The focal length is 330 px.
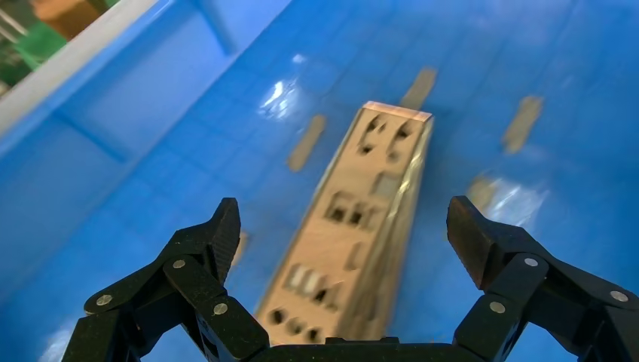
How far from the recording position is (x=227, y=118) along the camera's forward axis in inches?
10.77

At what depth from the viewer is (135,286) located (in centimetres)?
9.8

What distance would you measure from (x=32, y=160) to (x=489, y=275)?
0.269 metres

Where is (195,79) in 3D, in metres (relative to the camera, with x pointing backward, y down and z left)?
(-0.274, -0.088, 0.105)

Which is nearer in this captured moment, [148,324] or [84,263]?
[148,324]

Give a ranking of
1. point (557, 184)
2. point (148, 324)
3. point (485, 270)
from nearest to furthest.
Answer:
1. point (148, 324)
2. point (485, 270)
3. point (557, 184)

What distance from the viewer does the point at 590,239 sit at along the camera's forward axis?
7.34 inches

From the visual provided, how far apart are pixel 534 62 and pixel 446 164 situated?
4.28 inches

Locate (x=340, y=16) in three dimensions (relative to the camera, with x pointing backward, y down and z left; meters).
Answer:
(-0.303, -0.156, -0.019)

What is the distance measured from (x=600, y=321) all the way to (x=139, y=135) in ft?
0.945

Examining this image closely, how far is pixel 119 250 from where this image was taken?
0.781 feet

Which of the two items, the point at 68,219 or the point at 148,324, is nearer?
the point at 148,324

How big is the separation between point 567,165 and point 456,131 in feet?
0.231

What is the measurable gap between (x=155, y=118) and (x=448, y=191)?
0.229m

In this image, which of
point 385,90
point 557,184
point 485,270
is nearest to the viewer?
point 485,270

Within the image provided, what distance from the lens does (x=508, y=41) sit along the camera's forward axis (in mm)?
254

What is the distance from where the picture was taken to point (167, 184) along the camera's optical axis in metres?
0.256

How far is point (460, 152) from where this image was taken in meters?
0.224

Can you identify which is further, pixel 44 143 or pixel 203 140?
pixel 203 140

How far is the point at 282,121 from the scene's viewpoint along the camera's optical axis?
0.865 ft

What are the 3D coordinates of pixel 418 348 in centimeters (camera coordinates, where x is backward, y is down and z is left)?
(-7.2, 3.6, -2.2)

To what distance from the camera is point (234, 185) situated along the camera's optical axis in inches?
9.68

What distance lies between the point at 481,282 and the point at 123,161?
26.1 centimetres
